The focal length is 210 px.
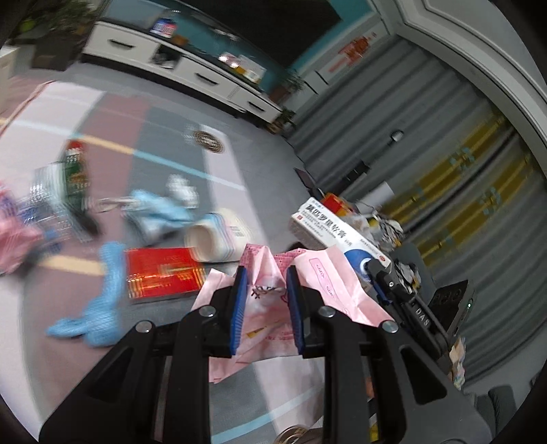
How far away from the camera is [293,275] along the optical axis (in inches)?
4.20

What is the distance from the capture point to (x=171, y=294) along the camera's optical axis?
0.198 m

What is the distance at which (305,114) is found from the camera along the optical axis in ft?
8.240

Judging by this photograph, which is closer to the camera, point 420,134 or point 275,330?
point 275,330

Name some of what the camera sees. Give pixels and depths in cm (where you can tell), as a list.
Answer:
- green packet (73, 174)
- crumpled pink wrapper (328, 283): 12.8 cm
- blue cloth (157, 215): 21.5 cm
- striped paper cup (218, 243): 25.4 cm
- blue mask (103, 307): 14.3 cm
- red packet (160, 273): 20.3 cm

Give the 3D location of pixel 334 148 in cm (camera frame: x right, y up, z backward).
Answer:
(80.3, 83.2, -225.8)

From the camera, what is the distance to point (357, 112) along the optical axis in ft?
6.751

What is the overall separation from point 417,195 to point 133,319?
6.996ft

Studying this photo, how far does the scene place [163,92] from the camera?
4.236ft

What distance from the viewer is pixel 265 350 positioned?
0.355 ft

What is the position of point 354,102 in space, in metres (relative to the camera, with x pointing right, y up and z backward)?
(1.067, 1.404, -2.079)

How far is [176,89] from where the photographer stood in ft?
4.705

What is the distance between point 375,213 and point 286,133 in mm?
1662

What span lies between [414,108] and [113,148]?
247.9 cm

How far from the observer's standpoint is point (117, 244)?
198 millimetres

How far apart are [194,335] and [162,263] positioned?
0.175m

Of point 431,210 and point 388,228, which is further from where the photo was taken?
point 431,210

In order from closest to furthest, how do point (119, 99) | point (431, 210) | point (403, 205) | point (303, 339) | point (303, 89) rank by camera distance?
point (303, 339) → point (119, 99) → point (431, 210) → point (403, 205) → point (303, 89)
